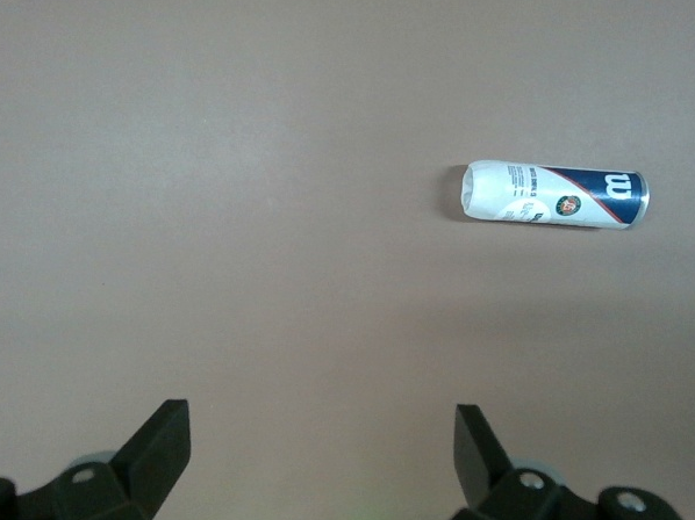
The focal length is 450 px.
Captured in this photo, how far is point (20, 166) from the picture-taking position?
61.5 cm

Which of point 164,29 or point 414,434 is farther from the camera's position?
point 414,434

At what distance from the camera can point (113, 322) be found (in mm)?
646

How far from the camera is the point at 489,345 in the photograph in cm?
64.8

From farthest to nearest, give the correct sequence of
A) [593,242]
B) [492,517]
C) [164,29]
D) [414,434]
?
[414,434] > [593,242] > [164,29] > [492,517]

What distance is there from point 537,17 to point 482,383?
0.507 metres

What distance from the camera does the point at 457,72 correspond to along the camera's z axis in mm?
595

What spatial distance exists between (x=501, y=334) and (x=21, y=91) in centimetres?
73.9

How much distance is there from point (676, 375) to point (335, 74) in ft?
2.144

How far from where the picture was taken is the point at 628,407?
65.9cm

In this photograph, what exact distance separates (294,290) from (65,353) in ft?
1.142

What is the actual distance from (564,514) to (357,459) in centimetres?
62.5

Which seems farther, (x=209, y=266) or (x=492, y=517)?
(x=209, y=266)

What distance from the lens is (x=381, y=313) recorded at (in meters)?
0.642

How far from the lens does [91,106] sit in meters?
0.603

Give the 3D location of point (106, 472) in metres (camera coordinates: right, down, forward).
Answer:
(-0.057, 0.051, 0.107)

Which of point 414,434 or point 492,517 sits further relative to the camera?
point 414,434

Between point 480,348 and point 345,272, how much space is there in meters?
0.225

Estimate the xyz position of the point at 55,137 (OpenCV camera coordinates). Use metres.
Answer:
(-0.397, -0.166, 0.609)

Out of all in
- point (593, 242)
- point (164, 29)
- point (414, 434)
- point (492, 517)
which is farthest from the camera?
point (414, 434)

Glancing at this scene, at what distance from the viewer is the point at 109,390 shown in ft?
2.168

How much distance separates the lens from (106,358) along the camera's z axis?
0.654m

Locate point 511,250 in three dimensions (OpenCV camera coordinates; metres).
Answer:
(0.231, -0.014, 0.629)
